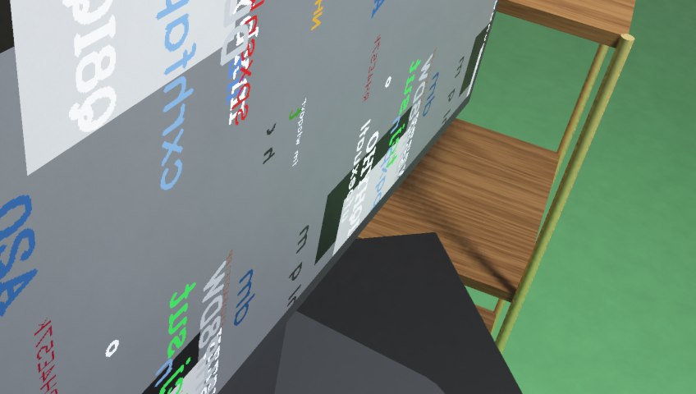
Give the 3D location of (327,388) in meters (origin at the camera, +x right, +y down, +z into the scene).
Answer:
(-0.012, 0.116, 0.510)

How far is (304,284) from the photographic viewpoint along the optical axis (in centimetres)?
39.9

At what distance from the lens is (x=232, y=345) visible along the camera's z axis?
342 millimetres

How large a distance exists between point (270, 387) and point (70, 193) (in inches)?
11.29

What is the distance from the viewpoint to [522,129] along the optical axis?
7.860 feet

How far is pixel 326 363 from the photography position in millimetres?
524

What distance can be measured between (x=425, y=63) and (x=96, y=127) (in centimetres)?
26.5

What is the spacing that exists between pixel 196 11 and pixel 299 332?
1.167ft

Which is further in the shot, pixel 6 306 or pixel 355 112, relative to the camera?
pixel 355 112

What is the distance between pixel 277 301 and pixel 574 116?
80.9 centimetres

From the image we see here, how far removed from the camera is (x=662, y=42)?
299.2 cm

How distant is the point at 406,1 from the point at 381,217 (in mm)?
624

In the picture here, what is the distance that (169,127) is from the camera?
0.222 metres

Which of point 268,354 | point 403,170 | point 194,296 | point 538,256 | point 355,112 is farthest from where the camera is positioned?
point 538,256

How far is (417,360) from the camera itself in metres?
0.551

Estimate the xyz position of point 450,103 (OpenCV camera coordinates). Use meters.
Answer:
(0.064, -0.059, 0.526)

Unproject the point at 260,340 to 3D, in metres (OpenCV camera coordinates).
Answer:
(-0.039, 0.063, 0.373)

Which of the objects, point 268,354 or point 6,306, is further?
point 268,354

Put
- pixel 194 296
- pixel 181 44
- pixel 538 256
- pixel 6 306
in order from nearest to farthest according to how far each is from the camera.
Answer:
pixel 6 306 < pixel 181 44 < pixel 194 296 < pixel 538 256

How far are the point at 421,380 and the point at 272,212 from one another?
0.245 m

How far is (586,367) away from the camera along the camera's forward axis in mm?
1731

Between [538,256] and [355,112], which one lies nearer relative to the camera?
[355,112]

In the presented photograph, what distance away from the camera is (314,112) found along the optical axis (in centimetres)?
31.6
